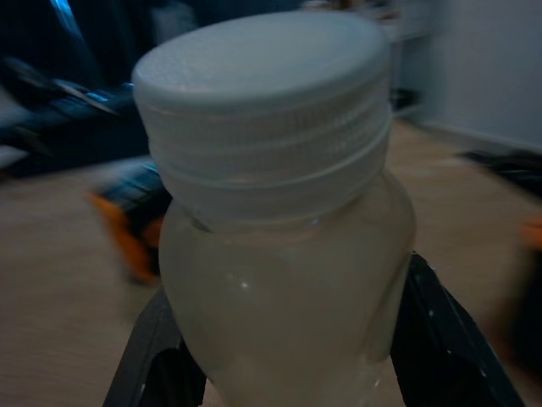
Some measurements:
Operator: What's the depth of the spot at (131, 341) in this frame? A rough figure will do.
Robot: Maybe 3 in.
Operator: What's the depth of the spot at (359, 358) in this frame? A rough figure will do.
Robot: Maybe 3 in.
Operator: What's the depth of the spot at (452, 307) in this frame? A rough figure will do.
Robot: Maybe 3 in.
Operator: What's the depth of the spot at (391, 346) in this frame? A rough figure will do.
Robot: Maybe 3 in.
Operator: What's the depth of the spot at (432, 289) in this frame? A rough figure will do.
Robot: Maybe 3 in.
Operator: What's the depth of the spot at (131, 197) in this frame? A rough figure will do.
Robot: Maybe 10 in.
